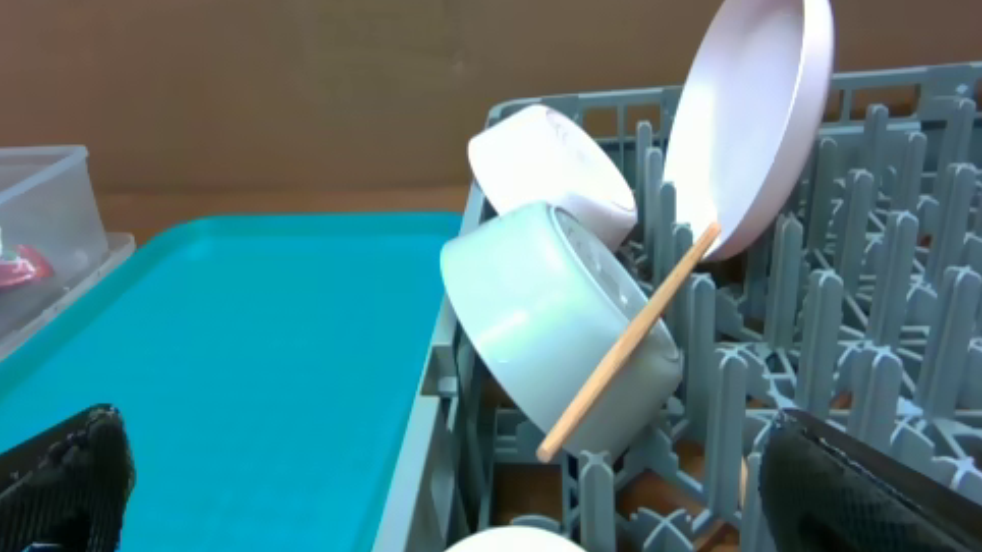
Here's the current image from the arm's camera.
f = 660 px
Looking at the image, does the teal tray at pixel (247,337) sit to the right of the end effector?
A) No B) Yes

A) No

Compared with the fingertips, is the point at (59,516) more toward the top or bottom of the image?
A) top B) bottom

B) bottom

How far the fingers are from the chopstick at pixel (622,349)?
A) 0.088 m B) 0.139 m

B) 0.139 m

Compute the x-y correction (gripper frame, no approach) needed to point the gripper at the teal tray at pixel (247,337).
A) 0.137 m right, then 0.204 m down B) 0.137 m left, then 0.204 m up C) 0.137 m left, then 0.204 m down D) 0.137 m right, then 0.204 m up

C) 0.137 m left, then 0.204 m down

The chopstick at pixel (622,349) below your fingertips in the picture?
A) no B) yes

A) no

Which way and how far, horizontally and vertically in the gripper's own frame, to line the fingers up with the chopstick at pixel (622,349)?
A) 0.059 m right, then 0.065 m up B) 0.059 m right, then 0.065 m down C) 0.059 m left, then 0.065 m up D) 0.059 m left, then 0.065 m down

B) 0.059 m right, then 0.065 m down

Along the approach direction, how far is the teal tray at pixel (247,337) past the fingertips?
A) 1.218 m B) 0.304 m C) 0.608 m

B) 0.304 m

